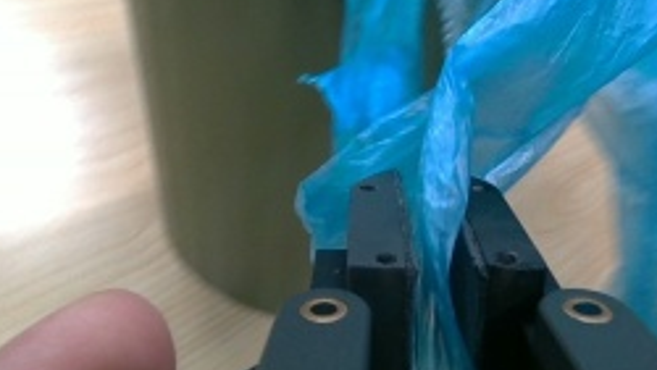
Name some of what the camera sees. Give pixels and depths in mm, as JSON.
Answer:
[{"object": "green bin", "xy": [211, 95], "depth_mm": 203}, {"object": "blue plastic bag", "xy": [550, 19], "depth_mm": 94}]

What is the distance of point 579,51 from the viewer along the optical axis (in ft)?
0.32

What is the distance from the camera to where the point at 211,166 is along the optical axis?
0.22m

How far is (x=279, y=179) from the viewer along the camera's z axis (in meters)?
0.22

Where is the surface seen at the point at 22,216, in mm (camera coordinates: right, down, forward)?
(-152, 16, 294)

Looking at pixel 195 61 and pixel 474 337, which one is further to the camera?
pixel 195 61

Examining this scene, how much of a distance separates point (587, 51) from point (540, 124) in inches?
0.61

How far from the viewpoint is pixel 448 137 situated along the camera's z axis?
3.60 inches

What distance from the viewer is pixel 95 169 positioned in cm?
32.9

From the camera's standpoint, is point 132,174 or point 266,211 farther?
point 132,174

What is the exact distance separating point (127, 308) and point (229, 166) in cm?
15.2

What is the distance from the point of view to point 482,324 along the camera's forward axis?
7.8 centimetres

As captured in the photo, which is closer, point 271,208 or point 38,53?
point 271,208

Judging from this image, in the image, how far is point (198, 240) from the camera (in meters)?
0.26

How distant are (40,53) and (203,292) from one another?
0.24 metres

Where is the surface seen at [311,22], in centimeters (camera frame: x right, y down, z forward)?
(-0.5, -5.1, 17.8)

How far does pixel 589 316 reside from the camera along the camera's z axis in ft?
0.22

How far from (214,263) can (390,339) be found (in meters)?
0.20
